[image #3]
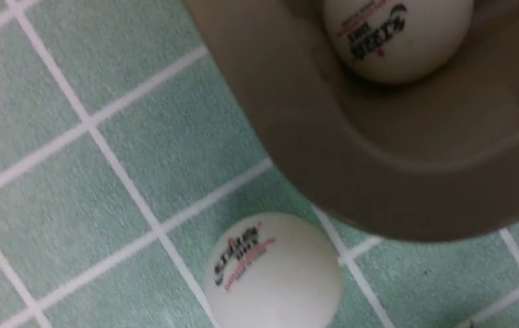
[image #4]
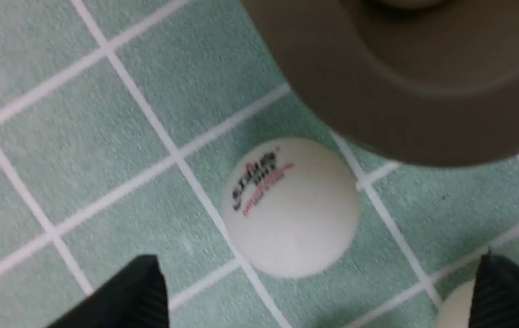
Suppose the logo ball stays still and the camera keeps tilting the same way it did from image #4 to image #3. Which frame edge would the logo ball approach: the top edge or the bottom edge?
The bottom edge
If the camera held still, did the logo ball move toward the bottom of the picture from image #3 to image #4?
No
